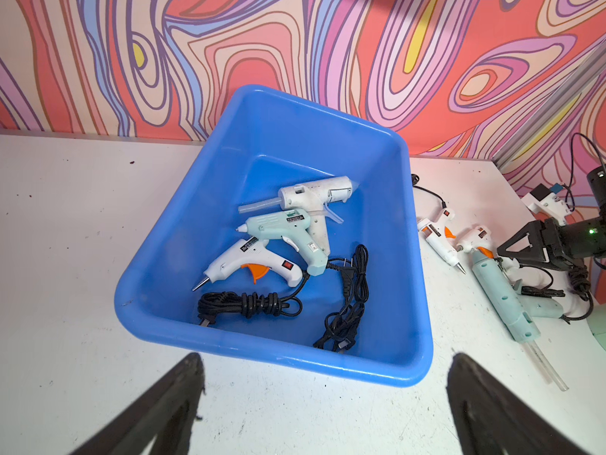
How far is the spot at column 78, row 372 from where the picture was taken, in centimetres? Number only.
30.1
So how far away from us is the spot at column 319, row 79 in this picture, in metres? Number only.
0.495
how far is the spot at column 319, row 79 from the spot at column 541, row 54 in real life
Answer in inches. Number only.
20.2
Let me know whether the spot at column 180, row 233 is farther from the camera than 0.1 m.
yep
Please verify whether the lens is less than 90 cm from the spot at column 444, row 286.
yep
